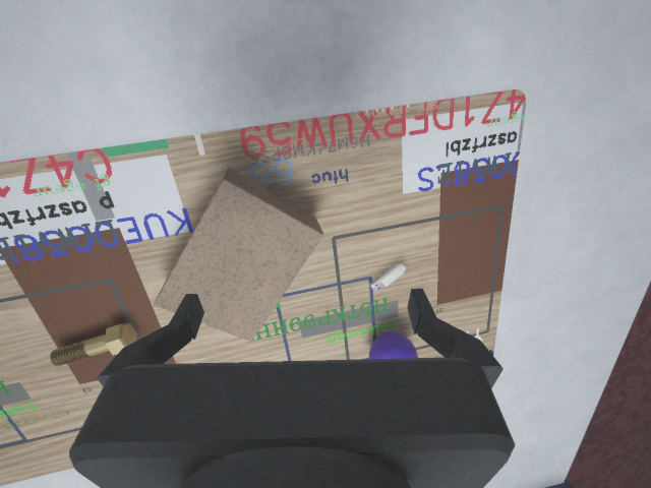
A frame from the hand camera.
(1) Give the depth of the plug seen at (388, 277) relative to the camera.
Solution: Estimated at 33.6 centimetres.
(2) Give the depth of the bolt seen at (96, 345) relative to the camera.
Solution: Estimated at 29.4 centimetres.
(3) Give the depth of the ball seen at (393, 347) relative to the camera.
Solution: Estimated at 33.9 centimetres.
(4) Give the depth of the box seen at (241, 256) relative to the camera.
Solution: Estimated at 26.0 centimetres.
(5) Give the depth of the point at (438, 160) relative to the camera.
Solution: Estimated at 30.5 centimetres.
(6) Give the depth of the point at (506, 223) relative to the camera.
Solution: Estimated at 34.8 centimetres.
